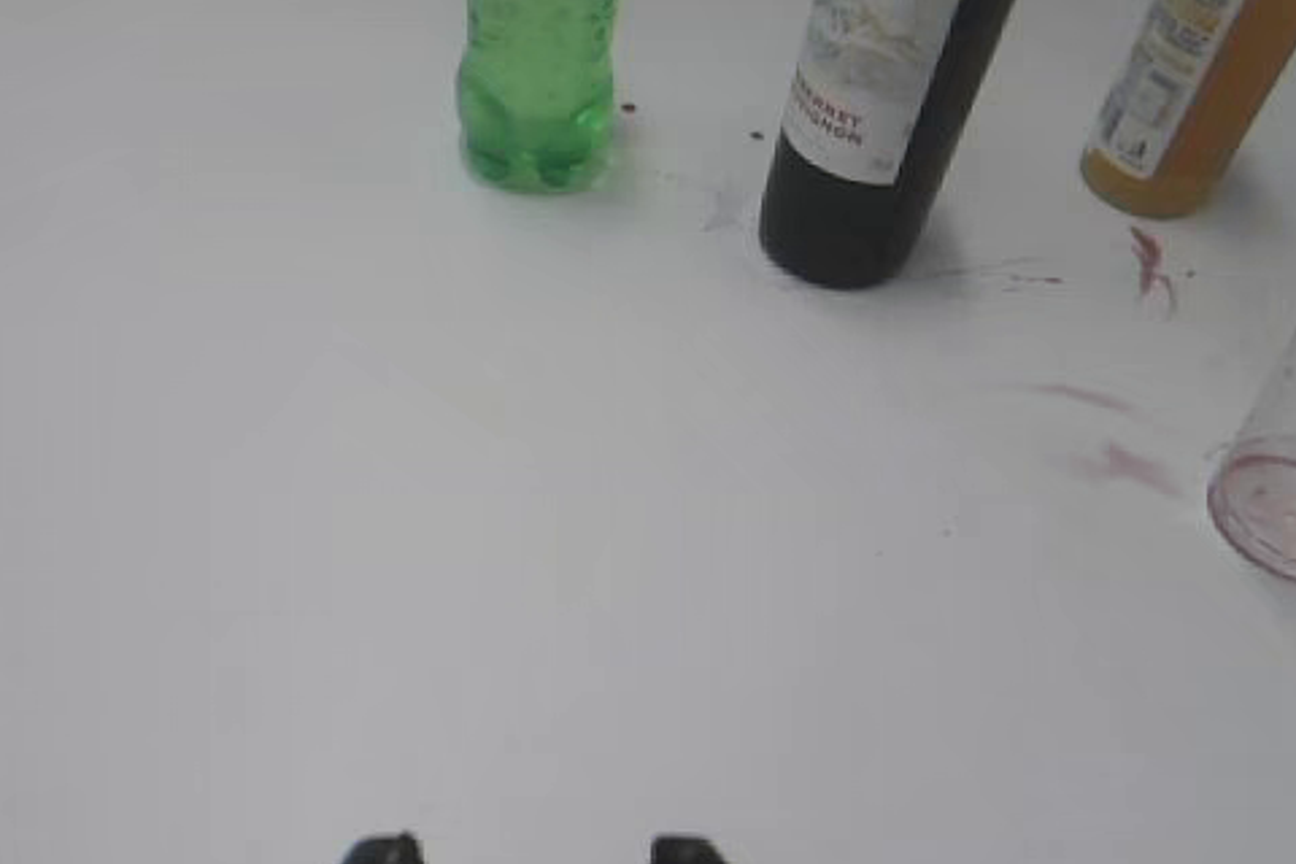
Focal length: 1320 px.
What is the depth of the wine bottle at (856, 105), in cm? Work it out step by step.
True span ~ 5.7 cm
Opposite edges: (794, 81), (955, 145)
Apparent span = sqrt((955 - 794)**2 + (145 - 81)**2) = 173 px
Depth = focal length * true span / apparent span = 1320 * 5.7 / 173 = 43.5 cm
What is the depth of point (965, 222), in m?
0.526
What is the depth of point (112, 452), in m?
0.413
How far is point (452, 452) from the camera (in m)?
0.424
